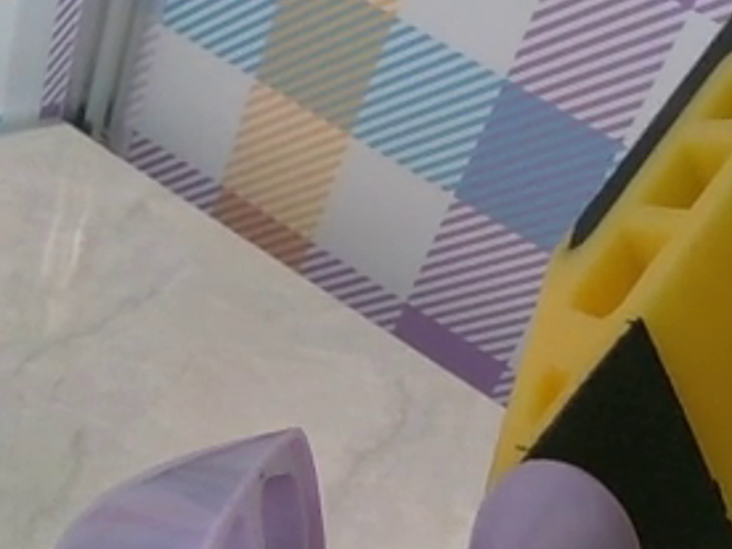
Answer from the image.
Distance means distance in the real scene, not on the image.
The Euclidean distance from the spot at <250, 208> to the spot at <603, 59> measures 30 centimetres.
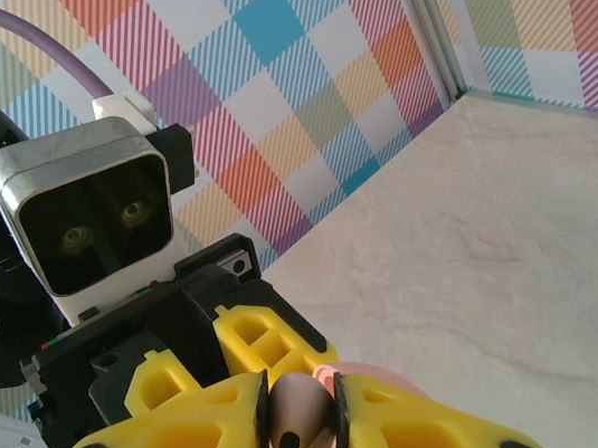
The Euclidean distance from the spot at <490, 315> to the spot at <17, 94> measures 64 centimetres.
